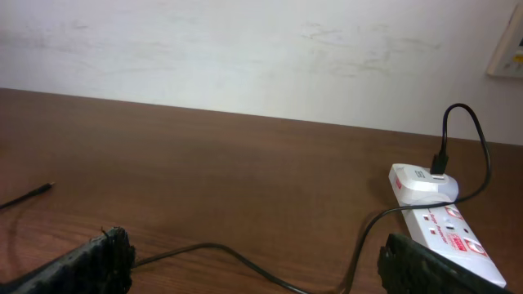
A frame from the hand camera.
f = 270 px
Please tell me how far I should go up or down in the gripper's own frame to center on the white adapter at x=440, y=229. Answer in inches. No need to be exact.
6 in down
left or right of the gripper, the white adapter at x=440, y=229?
Right
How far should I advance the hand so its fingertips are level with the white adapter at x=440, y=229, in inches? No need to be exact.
About 6 in
